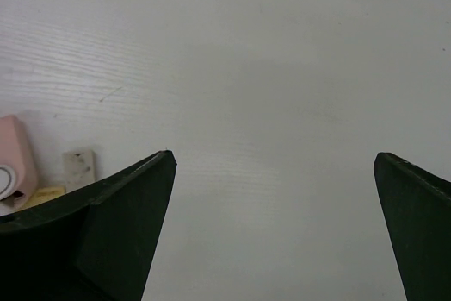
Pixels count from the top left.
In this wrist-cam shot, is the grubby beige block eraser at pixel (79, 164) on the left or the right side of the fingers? To grasp the grubby beige block eraser at pixel (79, 164), the jaws have to slide left.
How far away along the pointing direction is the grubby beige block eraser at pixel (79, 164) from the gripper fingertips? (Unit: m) Along the tool axis, the grubby beige block eraser at pixel (79, 164) sits beyond the tool tip by 0.057 m.
